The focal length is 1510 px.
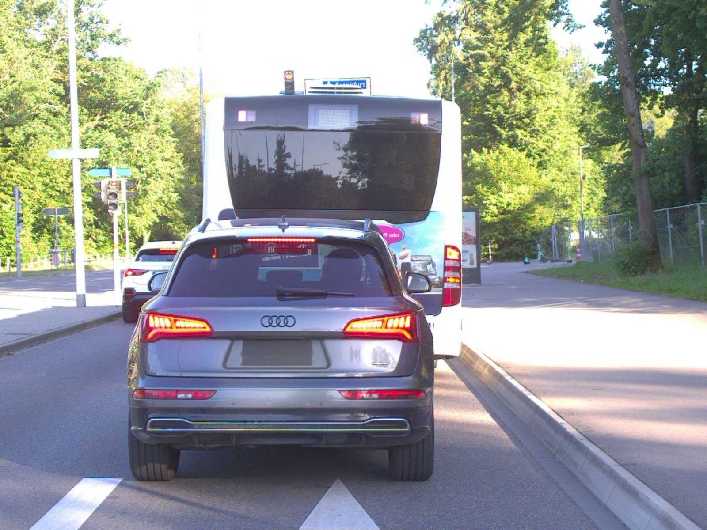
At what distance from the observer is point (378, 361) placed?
8.72 meters

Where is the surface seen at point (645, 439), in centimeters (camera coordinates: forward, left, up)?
(1007, -194, -115)

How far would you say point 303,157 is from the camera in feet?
47.3

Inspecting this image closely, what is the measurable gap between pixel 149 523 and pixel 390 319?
183 cm

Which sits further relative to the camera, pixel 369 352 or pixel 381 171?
pixel 381 171

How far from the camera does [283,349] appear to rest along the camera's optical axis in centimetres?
873

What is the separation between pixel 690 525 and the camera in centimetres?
719

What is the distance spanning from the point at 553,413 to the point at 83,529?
4.95 m

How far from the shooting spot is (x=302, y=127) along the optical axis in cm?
1450

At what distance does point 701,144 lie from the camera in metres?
53.9

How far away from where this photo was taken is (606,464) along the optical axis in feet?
30.5

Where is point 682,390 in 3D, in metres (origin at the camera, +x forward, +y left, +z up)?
(12.92, -2.81, -1.06)

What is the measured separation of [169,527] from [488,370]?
372 inches

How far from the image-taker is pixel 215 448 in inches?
371

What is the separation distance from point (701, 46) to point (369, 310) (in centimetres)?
4094

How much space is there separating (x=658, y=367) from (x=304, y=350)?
731cm

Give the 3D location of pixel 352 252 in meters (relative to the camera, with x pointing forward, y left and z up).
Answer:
(9.25, 0.01, 0.08)

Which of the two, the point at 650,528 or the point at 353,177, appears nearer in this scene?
the point at 650,528

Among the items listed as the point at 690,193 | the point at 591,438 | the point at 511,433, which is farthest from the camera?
the point at 690,193

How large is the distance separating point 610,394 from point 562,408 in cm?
104

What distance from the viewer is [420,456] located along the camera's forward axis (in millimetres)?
8914

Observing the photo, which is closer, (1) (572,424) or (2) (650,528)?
(2) (650,528)

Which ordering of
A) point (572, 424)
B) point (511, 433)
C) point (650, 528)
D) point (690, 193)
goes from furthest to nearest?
point (690, 193) → point (511, 433) → point (572, 424) → point (650, 528)
